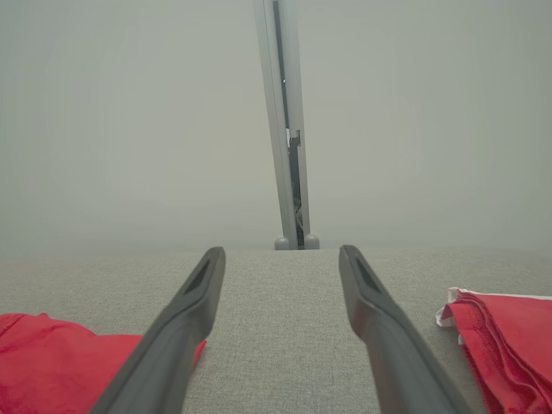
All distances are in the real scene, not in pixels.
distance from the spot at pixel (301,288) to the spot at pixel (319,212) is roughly 396 mm
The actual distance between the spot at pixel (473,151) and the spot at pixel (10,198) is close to 1207 mm.
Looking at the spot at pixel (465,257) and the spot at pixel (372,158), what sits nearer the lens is the spot at pixel (465,257).
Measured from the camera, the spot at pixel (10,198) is 801 mm away.
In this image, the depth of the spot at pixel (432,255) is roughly 351 mm.
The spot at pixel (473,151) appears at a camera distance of 614 mm.
